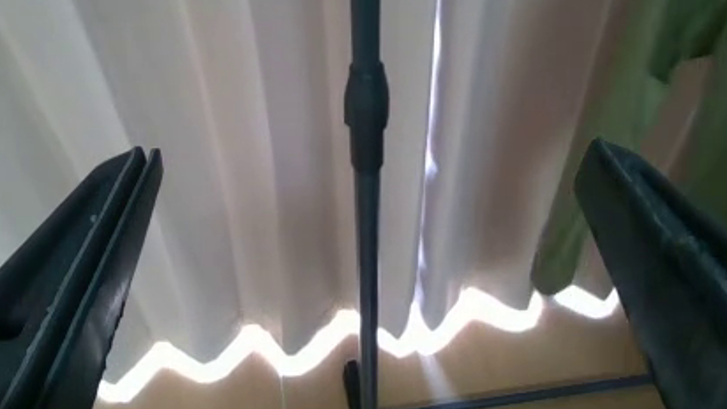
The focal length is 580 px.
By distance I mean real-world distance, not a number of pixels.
Please estimate how far point <83, 48> lies from point <170, 90>. A rough figure will do. Use a full sentence.
Answer: The distance from point <83, 48> to point <170, 90> is 4 in.
What depth would a depth sensor at the camera report for point <170, 90>? A rough figure will do. Use a full sentence.
Answer: In this image, the depth of point <170, 90> is roughly 27 in.
Is point <505, 408> set back farther from the camera than point <83, 48>?
Answer: Yes
What's the distance from my viewpoint to point <263, 304>? A rough figure will do. Use a full sentence.
Answer: The camera sees point <263, 304> at a depth of 43 in.
Are the camera and point <456, 358> less than 20 in apart?
Answer: No
Estimate the distance between the camera and point <671, 379>. A rough figure will do. Use a full sentence.
Answer: The distance between the lens and point <671, 379> is 4 in.
How far is point <620, 207> from me, looking through this camera? A rough figure will do. Use a full sentence.
Answer: Along the camera's viewing axis, point <620, 207> is 5 in out.
